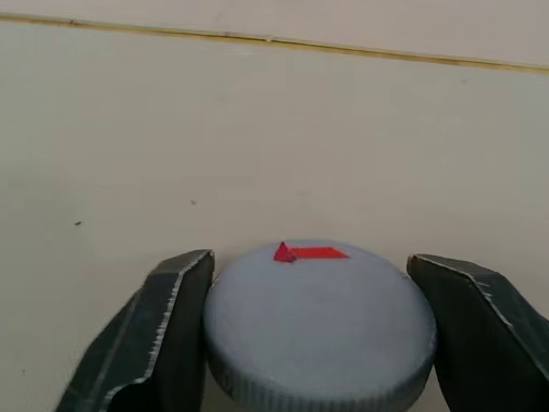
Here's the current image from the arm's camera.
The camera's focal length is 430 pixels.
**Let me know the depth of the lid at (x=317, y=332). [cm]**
7.8cm

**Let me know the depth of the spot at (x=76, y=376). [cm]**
5.8cm

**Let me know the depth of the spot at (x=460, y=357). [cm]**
7.4cm

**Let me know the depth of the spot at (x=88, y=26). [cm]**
18.2cm

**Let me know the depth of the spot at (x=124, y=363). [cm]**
5.8cm

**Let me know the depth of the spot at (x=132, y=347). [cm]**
6.0cm

